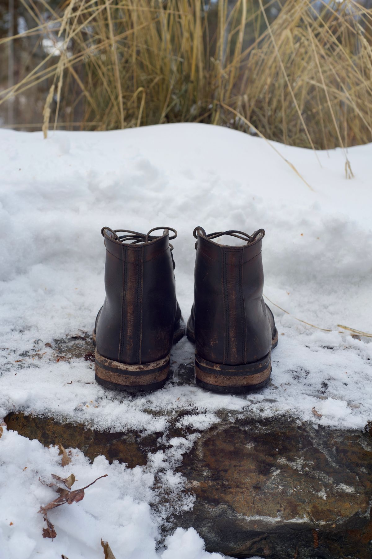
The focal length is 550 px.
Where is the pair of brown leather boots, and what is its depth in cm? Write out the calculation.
Position in the image: (160, 319)
Endpoints: (103, 306), (274, 322)
Size in pixels = √((274 − 103)² + (322 − 306)²) = 172 px
Actual size ≈ 22.4 cm
Depth = focal length × actual size / size in pixels = 550 × 22.4 / 172 = 71.6 cm
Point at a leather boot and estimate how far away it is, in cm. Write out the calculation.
Position in the image: (230, 314)
Endpoints: (226, 231), (235, 392)
Size in pixels = √((235 − 226)² + (392 − 231)²) = 161 px
Actual size ≈ 21.0 cm
Depth = focal length × actual size / size in pixels = 550 × 21.0 / 161 = 71.7 cm
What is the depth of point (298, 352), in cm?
84.4
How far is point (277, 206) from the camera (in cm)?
103.4
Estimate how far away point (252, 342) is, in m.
0.713
